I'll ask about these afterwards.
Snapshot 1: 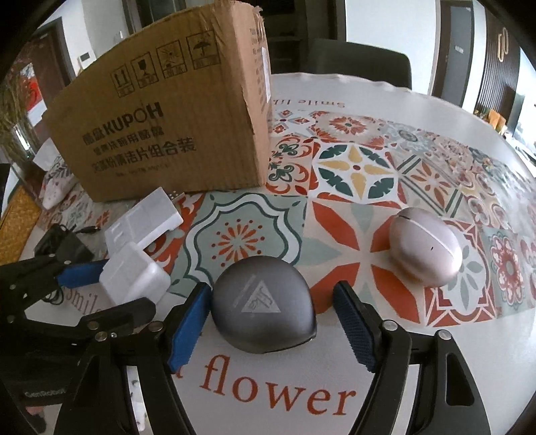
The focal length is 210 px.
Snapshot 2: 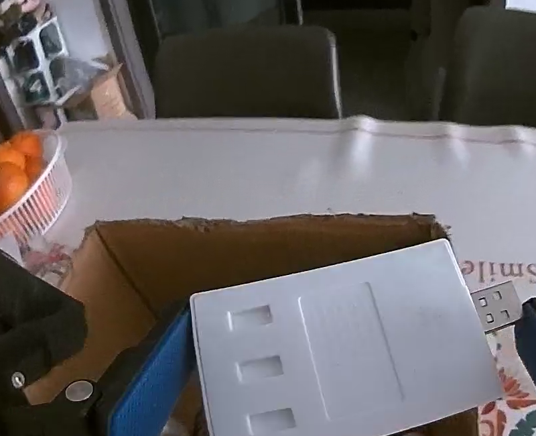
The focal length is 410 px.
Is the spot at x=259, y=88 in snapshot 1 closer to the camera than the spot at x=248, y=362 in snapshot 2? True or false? false
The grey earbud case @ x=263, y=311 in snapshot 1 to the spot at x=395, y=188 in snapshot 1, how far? ~0.159 meters
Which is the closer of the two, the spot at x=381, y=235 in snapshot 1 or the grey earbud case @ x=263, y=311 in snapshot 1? the grey earbud case @ x=263, y=311 in snapshot 1
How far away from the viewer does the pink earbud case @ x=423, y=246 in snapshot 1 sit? ~0.101 meters
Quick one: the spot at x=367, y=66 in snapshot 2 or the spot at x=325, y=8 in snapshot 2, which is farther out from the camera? the spot at x=325, y=8 in snapshot 2
